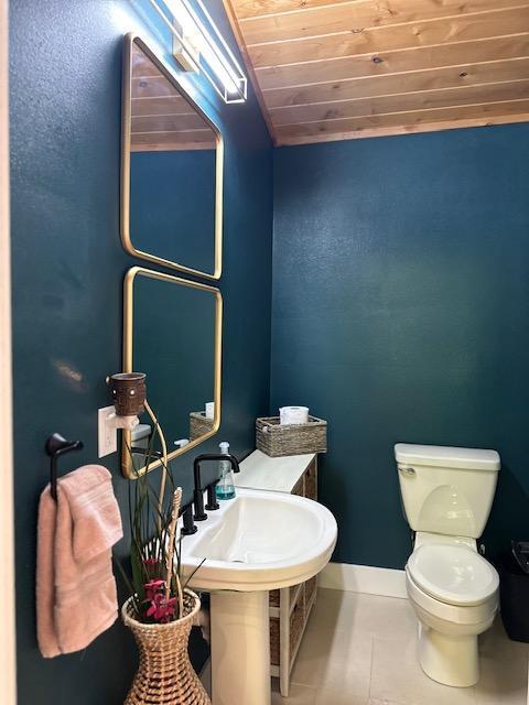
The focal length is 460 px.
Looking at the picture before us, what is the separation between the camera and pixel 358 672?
194 cm

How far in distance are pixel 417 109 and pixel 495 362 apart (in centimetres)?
136

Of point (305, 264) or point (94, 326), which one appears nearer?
point (94, 326)

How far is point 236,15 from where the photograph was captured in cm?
188

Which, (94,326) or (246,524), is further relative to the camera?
(246,524)

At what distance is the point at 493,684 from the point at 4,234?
239 centimetres

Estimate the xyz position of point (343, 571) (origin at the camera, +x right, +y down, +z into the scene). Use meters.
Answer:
(0.44, 1.23, 2.58)

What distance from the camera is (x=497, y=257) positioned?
7.78ft

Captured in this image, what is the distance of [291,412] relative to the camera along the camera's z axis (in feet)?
7.93

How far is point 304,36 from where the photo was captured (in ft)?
6.40

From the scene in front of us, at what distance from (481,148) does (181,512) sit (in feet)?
7.49

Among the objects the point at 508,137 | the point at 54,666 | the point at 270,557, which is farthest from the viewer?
the point at 508,137

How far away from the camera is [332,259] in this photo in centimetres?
256

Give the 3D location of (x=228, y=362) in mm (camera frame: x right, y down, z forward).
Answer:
(-157, 46, 2014)

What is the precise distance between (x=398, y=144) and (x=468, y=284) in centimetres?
84

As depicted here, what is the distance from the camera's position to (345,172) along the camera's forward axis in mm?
2539

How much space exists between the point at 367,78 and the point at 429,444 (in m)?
1.85

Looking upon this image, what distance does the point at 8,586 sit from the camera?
833mm

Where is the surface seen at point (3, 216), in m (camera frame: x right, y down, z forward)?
(-0.46, -0.24, 0.81)

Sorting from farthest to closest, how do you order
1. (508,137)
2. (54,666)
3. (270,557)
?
(508,137) > (270,557) > (54,666)

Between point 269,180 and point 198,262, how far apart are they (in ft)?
3.74

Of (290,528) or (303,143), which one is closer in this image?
(290,528)

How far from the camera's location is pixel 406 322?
2.48 meters
